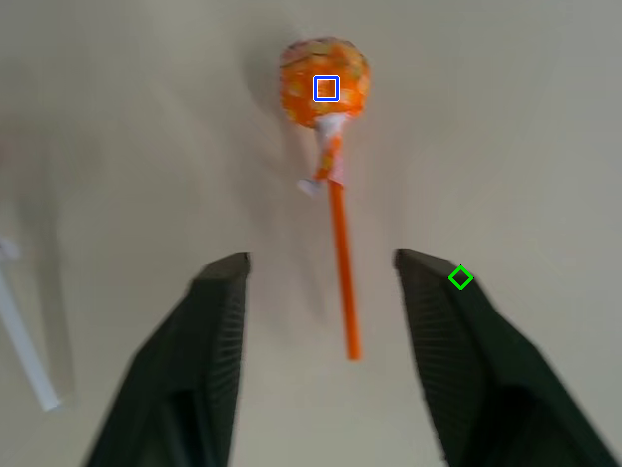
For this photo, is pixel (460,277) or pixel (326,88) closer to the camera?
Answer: pixel (460,277)
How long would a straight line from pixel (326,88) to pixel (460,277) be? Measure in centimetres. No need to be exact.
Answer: 7 cm
